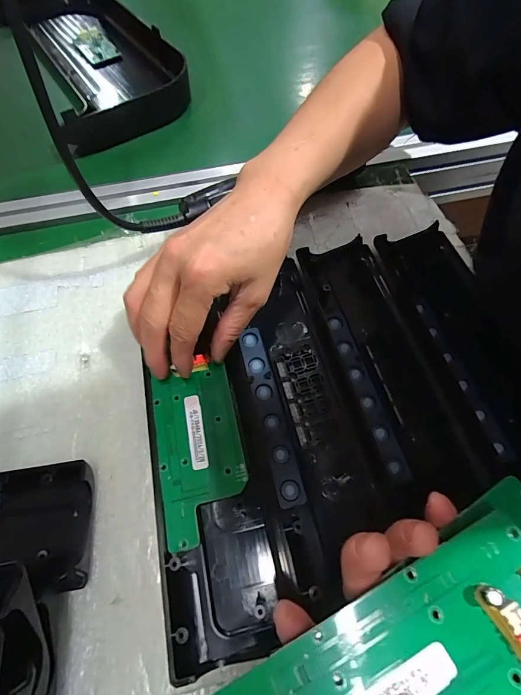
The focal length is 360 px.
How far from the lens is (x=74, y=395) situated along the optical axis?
269 mm

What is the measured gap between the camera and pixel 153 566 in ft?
0.73

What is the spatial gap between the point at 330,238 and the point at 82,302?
231 mm

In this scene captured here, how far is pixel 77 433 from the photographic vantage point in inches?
10.09

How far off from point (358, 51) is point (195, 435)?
317mm

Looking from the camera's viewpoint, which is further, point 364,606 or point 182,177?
point 182,177

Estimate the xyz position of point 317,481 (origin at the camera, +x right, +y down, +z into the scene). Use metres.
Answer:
(0.037, 0.085, 0.240)

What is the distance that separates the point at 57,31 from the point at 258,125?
0.60 metres

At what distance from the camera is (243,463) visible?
0.774 ft

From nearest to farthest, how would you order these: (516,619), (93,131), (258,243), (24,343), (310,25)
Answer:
(516,619) → (258,243) → (24,343) → (93,131) → (310,25)

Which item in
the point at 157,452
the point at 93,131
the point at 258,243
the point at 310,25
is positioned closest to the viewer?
the point at 258,243

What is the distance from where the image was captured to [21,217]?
0.36m

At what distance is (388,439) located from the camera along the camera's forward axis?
0.25 meters

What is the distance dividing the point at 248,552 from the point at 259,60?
1.01 m

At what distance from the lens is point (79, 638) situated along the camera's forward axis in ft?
0.69

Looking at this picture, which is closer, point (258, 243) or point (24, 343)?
point (258, 243)

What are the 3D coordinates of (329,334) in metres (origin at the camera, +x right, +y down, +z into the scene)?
(0.054, -0.011, 0.284)

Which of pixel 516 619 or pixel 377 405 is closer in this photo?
pixel 516 619

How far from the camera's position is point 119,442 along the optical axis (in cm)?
25.4

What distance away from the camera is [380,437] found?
249mm

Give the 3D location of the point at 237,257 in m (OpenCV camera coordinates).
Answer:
(-0.013, -0.053, 0.207)

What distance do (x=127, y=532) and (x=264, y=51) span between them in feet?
3.29

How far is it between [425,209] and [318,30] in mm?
807
